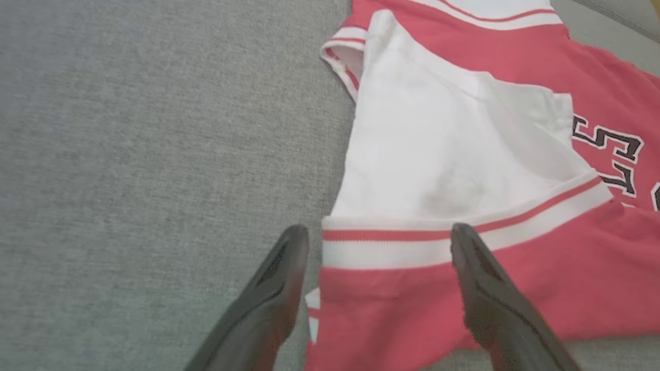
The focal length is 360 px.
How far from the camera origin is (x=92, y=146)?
141mm

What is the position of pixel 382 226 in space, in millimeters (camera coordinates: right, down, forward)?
(18, 14, 122)

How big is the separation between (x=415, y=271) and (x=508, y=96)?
124 mm

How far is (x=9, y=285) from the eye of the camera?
0.117m

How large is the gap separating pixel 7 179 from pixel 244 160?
0.253 ft

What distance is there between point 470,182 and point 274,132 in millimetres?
88

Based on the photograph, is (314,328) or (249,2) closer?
(314,328)

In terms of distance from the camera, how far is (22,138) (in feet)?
0.450

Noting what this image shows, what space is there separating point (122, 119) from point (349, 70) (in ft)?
0.343

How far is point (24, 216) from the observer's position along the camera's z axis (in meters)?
0.126

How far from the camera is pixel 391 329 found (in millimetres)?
118

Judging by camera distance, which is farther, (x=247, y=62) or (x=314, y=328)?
(x=247, y=62)

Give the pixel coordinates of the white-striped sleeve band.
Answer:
[422,237]

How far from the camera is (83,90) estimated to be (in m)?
0.151

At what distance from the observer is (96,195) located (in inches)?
5.27

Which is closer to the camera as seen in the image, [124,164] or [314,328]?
[314,328]

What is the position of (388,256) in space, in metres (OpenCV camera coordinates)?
(0.020, 0.024, 0.118)

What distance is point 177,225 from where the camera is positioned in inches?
5.31
